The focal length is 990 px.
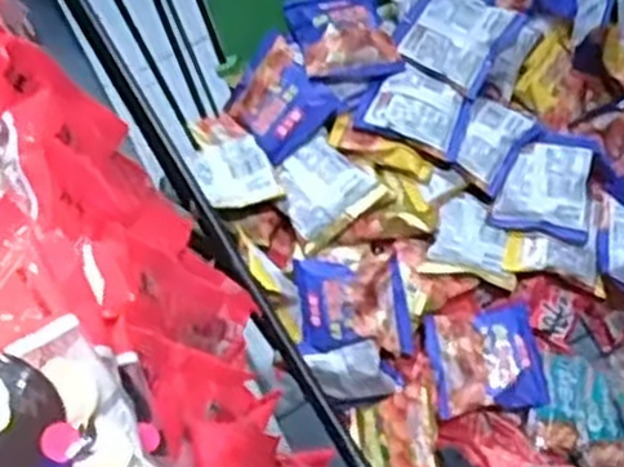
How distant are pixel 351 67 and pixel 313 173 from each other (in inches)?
3.72

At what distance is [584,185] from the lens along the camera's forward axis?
0.81 metres

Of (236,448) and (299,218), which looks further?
(299,218)

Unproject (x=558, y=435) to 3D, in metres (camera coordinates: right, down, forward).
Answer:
(0.199, 0.163, 0.793)

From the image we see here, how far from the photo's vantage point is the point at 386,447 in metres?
0.80

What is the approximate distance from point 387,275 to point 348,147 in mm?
113

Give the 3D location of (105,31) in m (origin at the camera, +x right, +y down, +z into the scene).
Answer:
(-0.168, -0.164, 0.808)

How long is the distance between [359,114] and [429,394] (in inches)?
9.45

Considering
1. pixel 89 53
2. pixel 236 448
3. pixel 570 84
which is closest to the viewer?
pixel 236 448

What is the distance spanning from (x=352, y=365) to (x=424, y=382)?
67 millimetres

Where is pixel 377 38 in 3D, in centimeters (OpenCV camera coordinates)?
(5.5, -16.5, 83.1)

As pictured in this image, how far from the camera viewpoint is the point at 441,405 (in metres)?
0.80

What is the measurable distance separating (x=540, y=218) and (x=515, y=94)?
0.371 ft

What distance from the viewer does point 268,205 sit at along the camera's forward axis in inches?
32.60

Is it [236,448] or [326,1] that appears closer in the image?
[236,448]

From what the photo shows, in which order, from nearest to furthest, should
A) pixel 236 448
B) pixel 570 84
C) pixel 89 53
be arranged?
pixel 236 448
pixel 89 53
pixel 570 84

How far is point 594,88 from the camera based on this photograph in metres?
0.87

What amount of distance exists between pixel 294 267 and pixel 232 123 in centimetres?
14.4

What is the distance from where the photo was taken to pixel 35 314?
0.20m

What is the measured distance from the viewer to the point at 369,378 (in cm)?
79.3

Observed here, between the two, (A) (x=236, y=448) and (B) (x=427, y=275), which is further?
(B) (x=427, y=275)

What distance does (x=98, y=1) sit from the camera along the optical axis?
79.4 centimetres

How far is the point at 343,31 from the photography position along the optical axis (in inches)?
32.54
